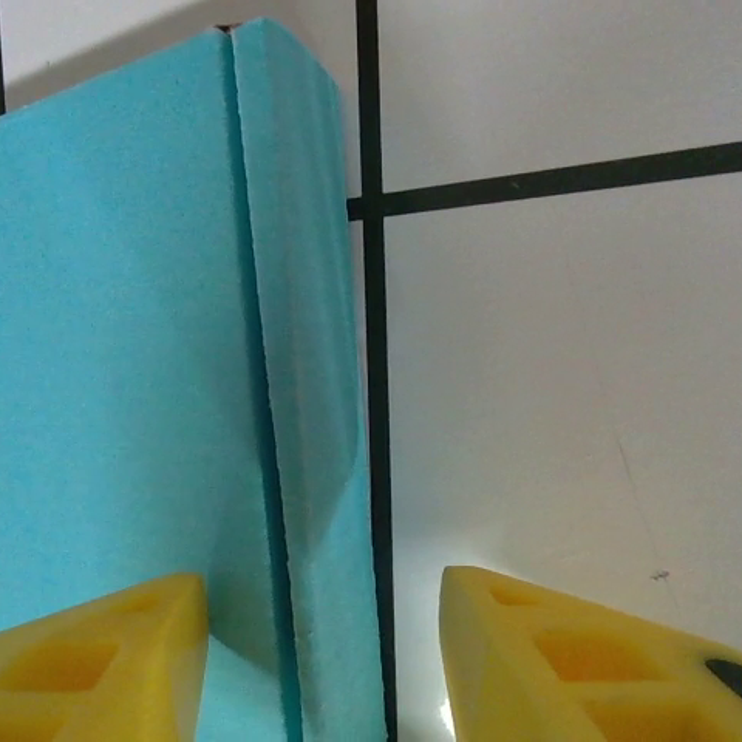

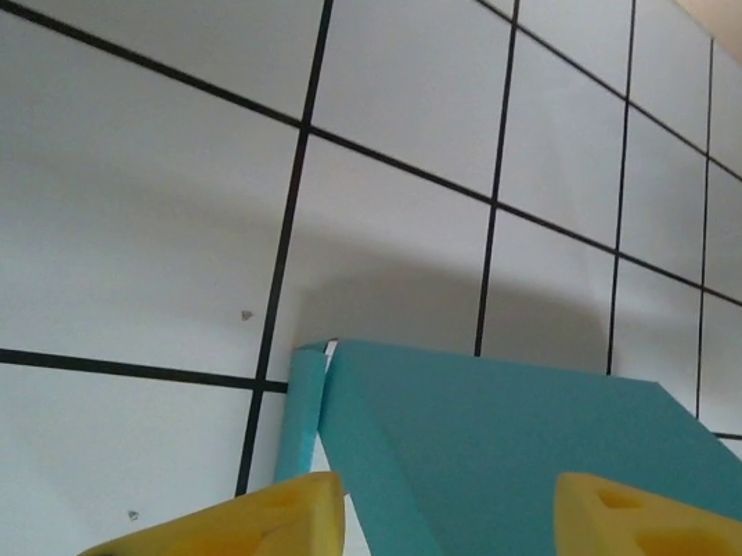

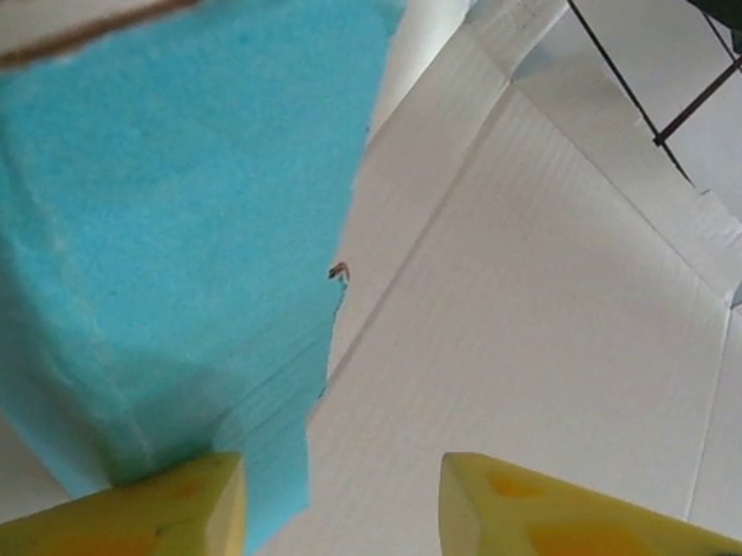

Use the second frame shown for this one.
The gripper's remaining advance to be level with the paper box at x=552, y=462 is 7.0 cm.
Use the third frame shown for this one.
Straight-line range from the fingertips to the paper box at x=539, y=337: 14.0 cm.
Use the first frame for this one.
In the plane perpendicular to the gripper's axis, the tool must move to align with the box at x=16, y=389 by 5.9 cm to the left and 1.7 cm up.
